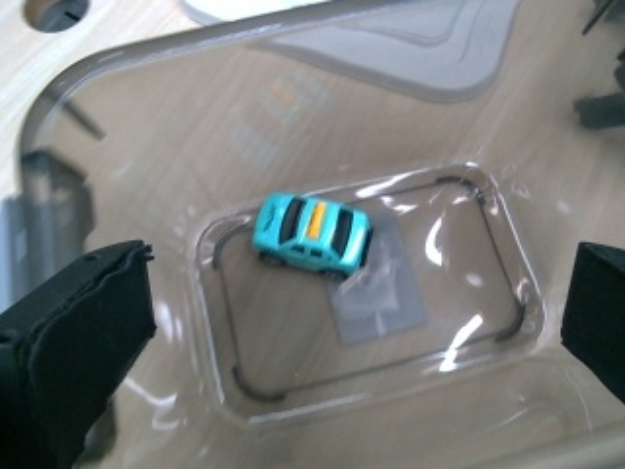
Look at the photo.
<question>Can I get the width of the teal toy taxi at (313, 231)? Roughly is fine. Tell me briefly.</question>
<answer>Just about 40 millimetres.</answer>
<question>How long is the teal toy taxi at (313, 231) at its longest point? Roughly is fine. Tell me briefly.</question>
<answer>It measures roughly 66 millimetres.</answer>
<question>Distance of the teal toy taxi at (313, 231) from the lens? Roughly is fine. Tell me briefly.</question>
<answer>About 235 millimetres from the camera.</answer>
